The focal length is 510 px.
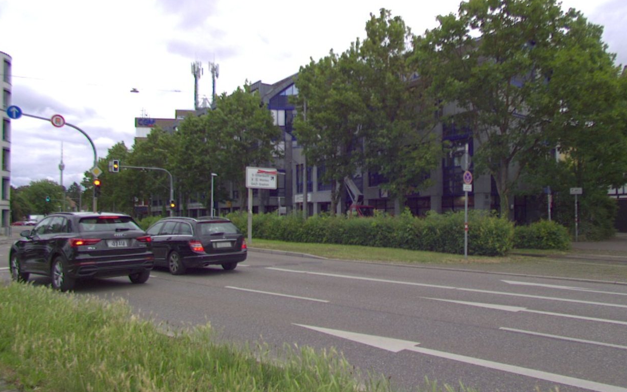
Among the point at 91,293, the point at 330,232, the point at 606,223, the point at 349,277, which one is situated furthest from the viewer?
the point at 606,223

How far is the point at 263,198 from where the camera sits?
56230 millimetres

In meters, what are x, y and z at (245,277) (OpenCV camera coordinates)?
(-1.68, 1.96, 12.61)

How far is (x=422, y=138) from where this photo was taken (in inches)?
1181

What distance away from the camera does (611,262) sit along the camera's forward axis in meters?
16.8

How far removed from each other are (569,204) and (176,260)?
2674 cm

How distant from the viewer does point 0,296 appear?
8354 mm

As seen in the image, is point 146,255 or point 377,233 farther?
point 377,233

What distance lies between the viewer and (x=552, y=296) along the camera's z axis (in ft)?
29.4

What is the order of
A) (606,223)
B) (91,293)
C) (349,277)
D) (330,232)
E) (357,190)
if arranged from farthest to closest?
(357,190)
(606,223)
(330,232)
(349,277)
(91,293)

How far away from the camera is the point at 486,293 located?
9.39 metres

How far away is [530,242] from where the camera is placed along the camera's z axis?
22.3 m

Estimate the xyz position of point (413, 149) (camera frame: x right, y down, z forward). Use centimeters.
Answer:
(612, -278, 3061)

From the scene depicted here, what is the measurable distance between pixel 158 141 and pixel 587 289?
58707mm

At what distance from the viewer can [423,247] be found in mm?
20462

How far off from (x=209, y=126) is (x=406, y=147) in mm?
32823

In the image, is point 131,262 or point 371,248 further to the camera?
point 371,248

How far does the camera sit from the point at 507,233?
58.5 ft

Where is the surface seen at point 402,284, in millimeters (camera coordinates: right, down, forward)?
(1930, 1854, 10778)

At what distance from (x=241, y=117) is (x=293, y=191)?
27.8ft

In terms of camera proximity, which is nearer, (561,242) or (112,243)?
(112,243)

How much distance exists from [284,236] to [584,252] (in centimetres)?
1608

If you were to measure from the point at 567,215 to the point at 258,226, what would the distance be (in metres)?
18.6
